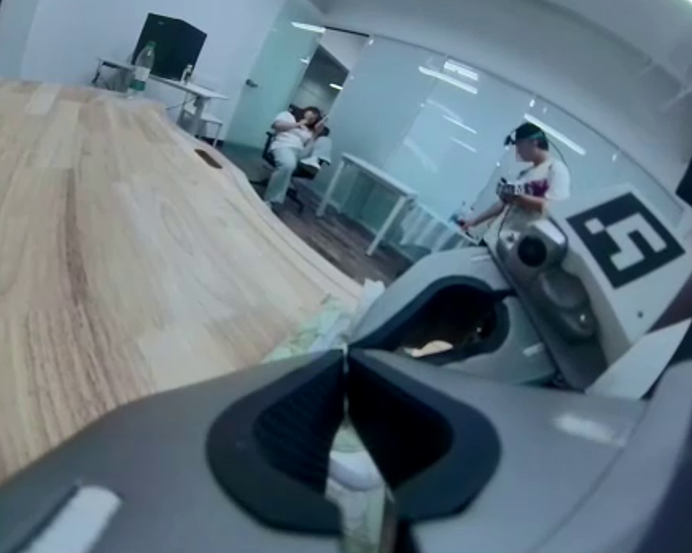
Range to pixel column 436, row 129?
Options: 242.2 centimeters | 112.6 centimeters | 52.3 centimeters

242.2 centimeters

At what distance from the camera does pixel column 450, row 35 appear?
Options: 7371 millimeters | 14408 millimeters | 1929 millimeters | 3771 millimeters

1929 millimeters

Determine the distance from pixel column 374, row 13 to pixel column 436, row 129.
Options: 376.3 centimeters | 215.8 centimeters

215.8 centimeters

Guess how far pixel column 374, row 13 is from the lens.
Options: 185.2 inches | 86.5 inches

86.5 inches

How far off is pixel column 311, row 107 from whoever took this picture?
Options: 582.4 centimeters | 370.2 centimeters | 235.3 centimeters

235.3 centimeters

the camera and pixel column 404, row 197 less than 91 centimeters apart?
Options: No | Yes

No

